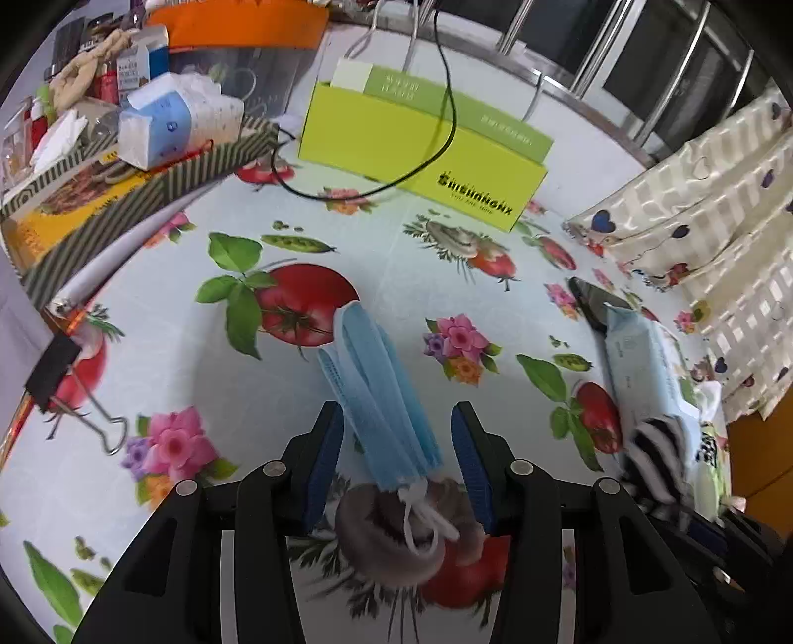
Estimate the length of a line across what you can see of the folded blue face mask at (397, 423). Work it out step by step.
Real span: about 3.0 cm
Edge pixels: (360, 443), (423, 411)
Span in the image = sqrt((423 - 360)^2 + (443 - 411)^2) = 71 px
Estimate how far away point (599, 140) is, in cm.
34.6
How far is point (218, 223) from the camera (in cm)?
19.8
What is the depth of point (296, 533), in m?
0.064
